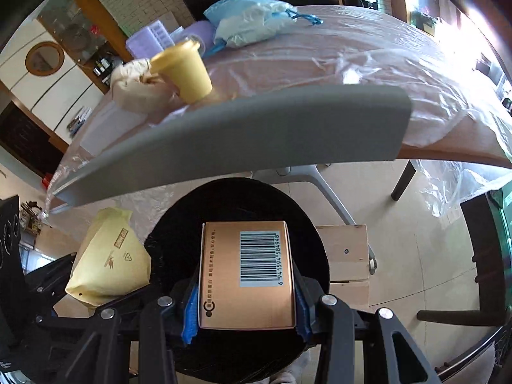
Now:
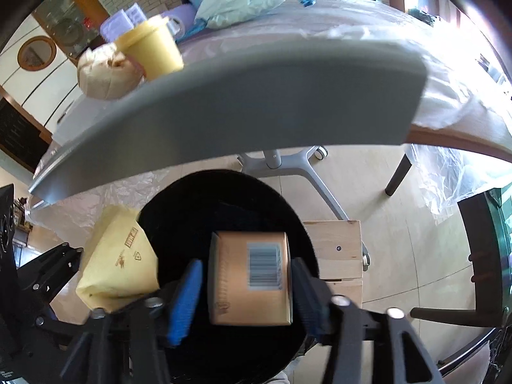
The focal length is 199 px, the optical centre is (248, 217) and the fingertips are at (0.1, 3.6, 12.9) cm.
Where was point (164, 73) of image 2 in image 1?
[197, 94]
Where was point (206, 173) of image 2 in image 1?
[219, 181]
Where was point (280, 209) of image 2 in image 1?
[286, 209]
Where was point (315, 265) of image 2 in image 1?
[326, 267]
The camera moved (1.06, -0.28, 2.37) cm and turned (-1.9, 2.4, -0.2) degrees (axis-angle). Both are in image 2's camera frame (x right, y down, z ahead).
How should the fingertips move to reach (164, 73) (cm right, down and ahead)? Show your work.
Match in image 1: (197, 94)
Lens distortion: too large to triangulate
Estimated depth ≈ 8.8 cm
Right of the camera ≈ -5.1 cm
Down from the camera ≈ -8.6 cm
From the fingertips = (right, down, depth) - fingertips = (-5.1, -8.6, 8.8) - (0.1, 3.6, 12.9) = (-5.2, -12.2, -4.1) cm
Would closing now pinch that exact spot? no
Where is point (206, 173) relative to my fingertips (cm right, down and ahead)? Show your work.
Match in image 1: (219, 181)
Lens distortion: too large to triangulate
Estimated depth ≈ 20.8 cm
Right of the camera = (x - centre x) * depth / focal length = (206 - 248) * 20.8 / 199 = -4.4 cm
Down from the camera = (y - centre y) * depth / focal length = (173 - 217) * 20.8 / 199 = -4.6 cm
From the fingertips = (right, down, depth) - fingertips = (-4.4, -4.6, 20.8) - (0.1, 3.6, 12.9) = (-4.5, -8.2, 7.9) cm
Would closing now pinch that exact spot? no
